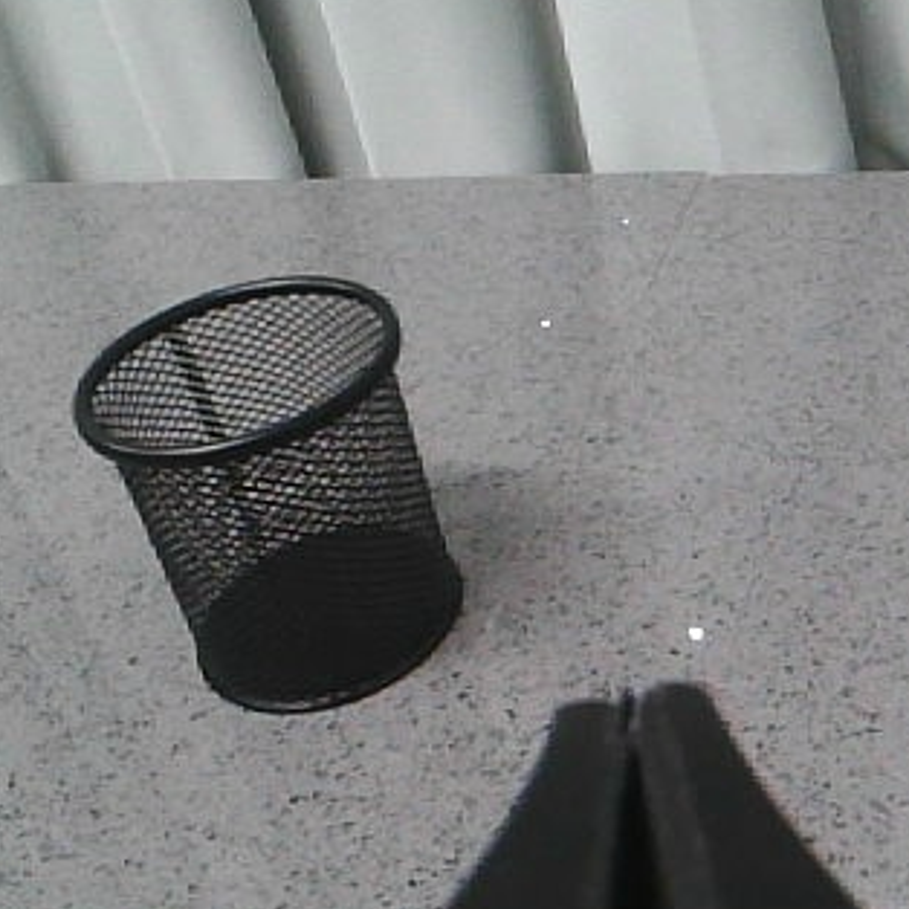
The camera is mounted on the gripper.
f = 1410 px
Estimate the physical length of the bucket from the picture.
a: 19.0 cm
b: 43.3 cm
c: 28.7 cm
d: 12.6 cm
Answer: d
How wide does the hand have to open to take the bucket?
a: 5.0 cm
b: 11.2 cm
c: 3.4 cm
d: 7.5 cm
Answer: d
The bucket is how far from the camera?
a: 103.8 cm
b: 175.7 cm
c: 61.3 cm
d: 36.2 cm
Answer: d
